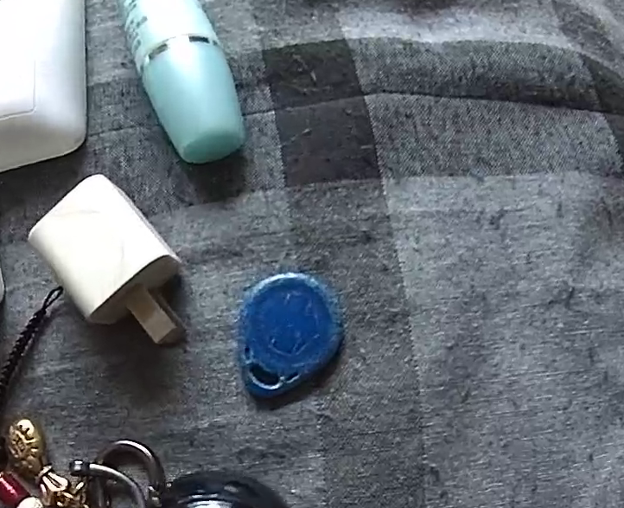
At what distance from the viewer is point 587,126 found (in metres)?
0.166

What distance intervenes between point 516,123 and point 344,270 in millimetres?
79

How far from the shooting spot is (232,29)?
16.5cm

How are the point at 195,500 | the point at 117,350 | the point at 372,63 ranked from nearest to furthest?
the point at 195,500 < the point at 117,350 < the point at 372,63

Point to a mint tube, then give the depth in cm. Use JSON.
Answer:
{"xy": [178, 54], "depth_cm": 14.2}

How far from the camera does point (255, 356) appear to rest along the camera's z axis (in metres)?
0.133

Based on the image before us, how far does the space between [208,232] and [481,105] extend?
96 mm

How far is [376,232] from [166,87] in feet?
0.229

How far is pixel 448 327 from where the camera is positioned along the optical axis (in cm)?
14.1

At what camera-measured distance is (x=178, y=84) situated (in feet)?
0.464

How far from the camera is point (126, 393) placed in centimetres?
13.2

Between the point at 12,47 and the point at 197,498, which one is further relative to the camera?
the point at 12,47

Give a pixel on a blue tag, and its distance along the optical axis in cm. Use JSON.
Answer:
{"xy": [288, 335], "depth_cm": 13.5}

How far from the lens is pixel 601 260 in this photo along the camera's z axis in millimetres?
153

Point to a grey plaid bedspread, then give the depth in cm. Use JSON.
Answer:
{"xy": [531, 201], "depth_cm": 15.5}

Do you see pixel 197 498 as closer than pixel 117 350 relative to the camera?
Yes

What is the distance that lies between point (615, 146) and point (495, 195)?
2.30 inches

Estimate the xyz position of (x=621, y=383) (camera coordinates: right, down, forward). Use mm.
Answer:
(98, 32, 143)

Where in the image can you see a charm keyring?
(66,494)

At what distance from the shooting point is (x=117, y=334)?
135mm

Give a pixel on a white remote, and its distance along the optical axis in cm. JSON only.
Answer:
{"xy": [23, 41], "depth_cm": 14.6}

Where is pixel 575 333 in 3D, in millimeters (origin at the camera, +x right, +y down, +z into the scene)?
(79, 18, 145)
